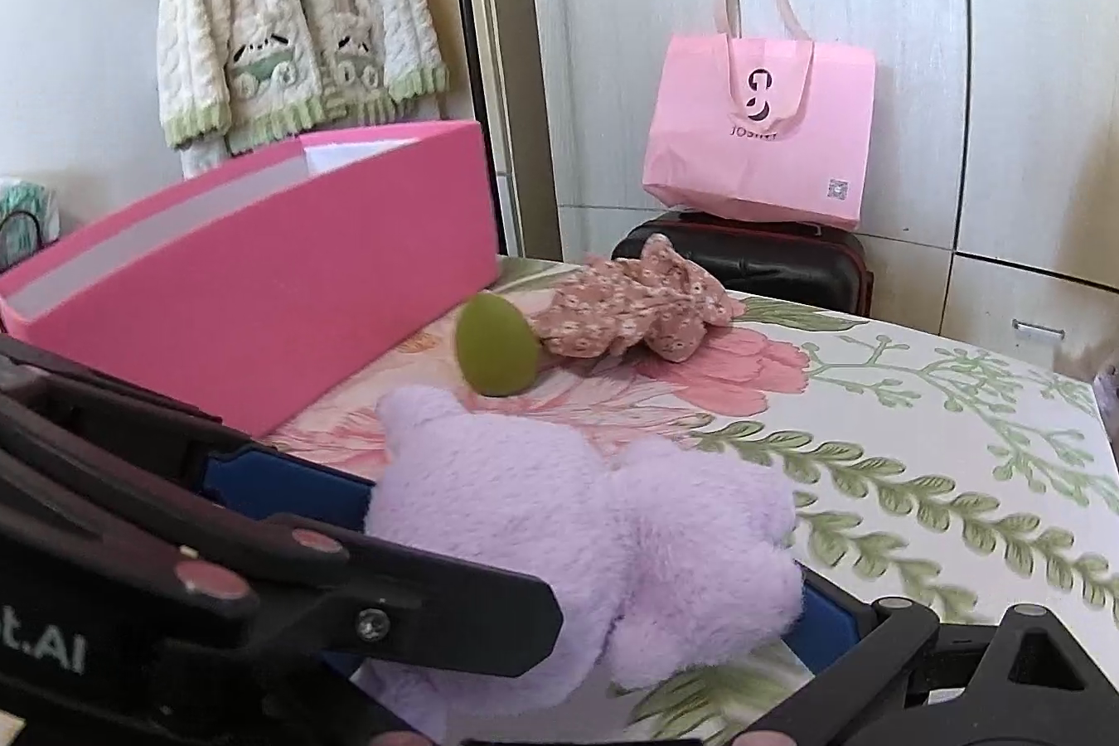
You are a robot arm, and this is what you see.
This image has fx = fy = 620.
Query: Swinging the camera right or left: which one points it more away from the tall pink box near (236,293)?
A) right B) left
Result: A
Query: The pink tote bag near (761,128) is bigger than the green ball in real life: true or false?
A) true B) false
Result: A
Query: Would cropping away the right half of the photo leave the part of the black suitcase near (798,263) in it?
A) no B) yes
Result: A
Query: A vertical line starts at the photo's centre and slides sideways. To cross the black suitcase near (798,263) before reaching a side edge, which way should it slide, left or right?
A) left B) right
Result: B
